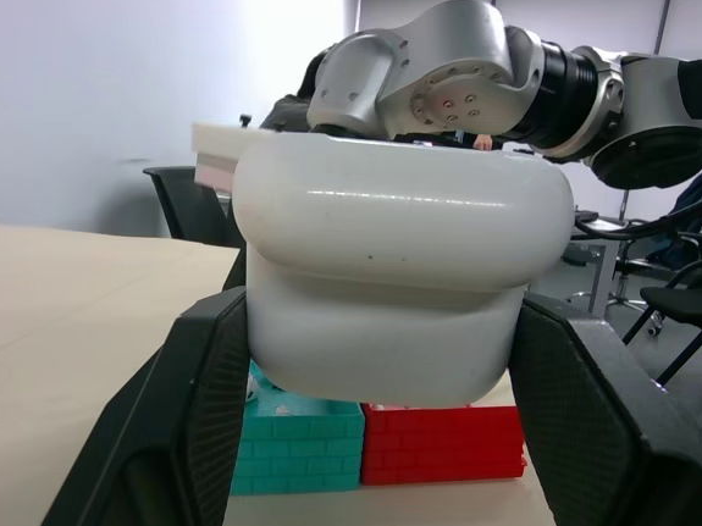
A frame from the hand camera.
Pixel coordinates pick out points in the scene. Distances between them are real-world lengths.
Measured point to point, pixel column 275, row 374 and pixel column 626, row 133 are 29.1 cm apart.
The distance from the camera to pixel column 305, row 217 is 7.5 cm.
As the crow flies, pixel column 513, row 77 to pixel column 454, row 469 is 20.6 cm.
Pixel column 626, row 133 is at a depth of 29.3 cm.
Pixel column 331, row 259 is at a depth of 7.7 cm.
